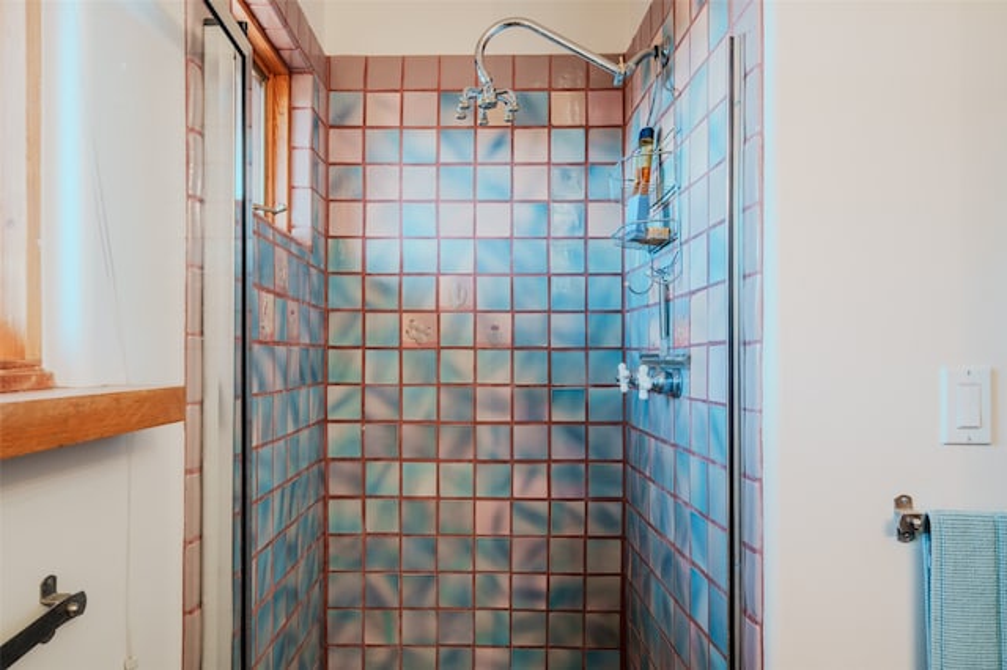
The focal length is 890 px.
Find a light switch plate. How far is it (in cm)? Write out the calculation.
Location: (966, 406)
Edges: (965, 444), (966, 367)
Size in pixels = sqrt((966 - 965)**2 + (444 - 367)**2) = 77 px
Actual size ~ 12.4 cm
Depth = focal length * actual size / size in pixels = 890 * 12.4 / 77 = 143.3 cm
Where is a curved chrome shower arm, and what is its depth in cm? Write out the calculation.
Location: (567, 44)
Edges: (475, 43), (663, 62)
Size in pixels = sqrt((663 - 475)**2 + (62 - 43)**2) = 189 px
Actual size ~ 43.3 cm
Depth = focal length * actual size / size in pixels = 890 * 43.3 / 189 = 203.9 cm
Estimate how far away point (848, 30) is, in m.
1.453
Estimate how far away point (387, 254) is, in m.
2.517
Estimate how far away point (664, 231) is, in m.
2.004
